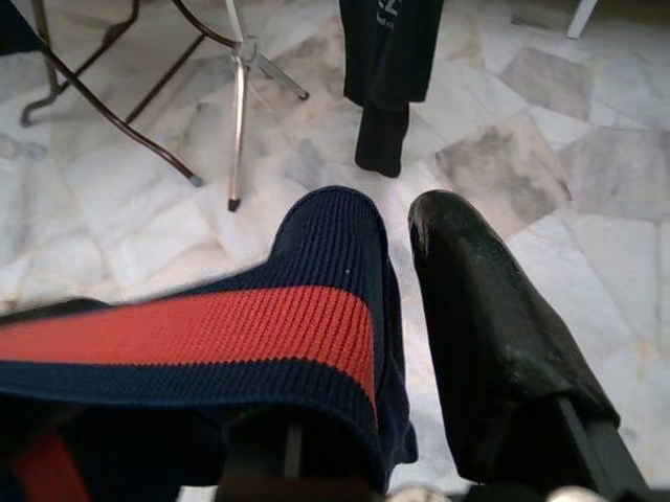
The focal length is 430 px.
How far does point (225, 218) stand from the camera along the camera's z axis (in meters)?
1.031

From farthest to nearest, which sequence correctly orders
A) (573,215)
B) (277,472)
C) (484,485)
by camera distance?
1. (573,215)
2. (484,485)
3. (277,472)

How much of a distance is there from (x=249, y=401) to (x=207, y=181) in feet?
3.566

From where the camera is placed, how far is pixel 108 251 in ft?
3.275

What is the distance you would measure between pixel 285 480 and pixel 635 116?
1.432 metres

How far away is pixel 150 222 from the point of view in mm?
1034

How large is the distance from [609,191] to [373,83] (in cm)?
70.0

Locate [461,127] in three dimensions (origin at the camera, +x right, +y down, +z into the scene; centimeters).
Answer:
(34.6, -32.9, 115.9)

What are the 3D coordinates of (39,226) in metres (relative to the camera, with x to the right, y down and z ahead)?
(-0.731, -0.050, 1.041)

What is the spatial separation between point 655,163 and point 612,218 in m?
0.226

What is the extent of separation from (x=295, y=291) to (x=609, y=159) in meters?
1.270

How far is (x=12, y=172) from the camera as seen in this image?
1.127 meters

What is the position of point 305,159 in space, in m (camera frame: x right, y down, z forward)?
(-0.079, -0.230, 1.115)

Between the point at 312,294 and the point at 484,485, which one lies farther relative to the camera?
the point at 484,485

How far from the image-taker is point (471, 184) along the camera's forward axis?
3.472 feet

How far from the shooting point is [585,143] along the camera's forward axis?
1.115 m

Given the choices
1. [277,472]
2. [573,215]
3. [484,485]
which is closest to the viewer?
[277,472]

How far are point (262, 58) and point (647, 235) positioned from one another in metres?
0.996

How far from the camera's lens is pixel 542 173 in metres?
1.070

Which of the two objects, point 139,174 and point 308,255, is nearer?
point 308,255

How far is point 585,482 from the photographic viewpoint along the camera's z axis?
7.2cm

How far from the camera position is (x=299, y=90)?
118.7cm
